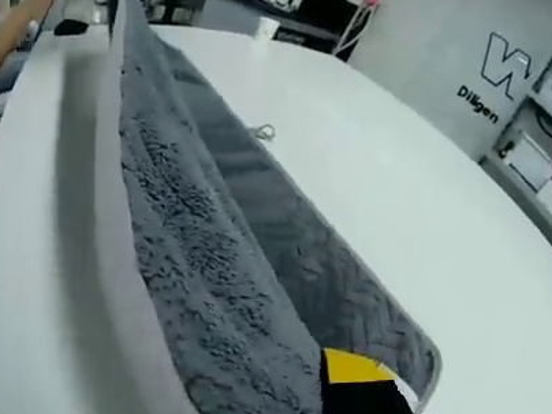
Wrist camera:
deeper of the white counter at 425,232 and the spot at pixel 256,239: The white counter at 425,232.
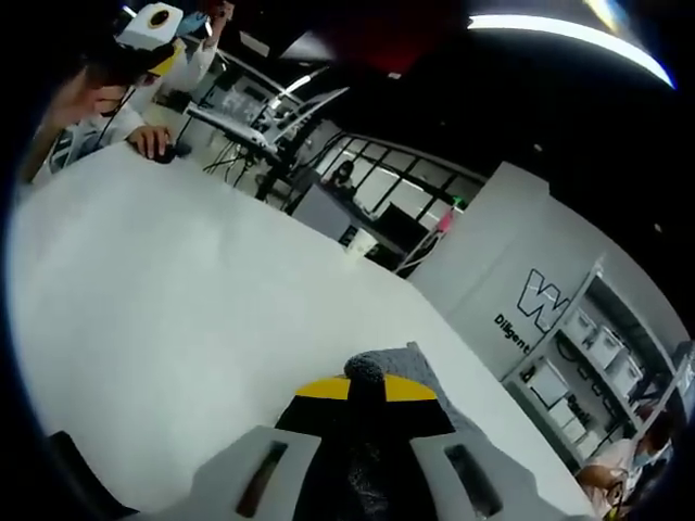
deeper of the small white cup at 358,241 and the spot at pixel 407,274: The spot at pixel 407,274.
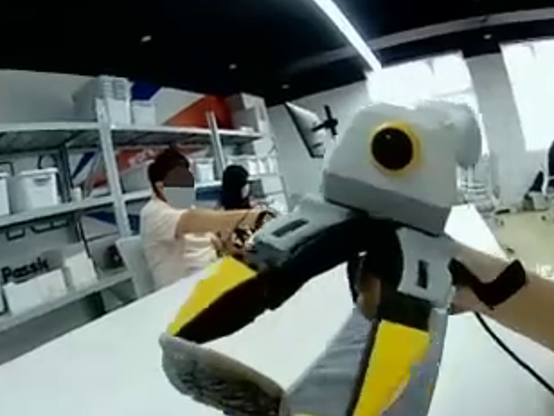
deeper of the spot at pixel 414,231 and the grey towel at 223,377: The spot at pixel 414,231.
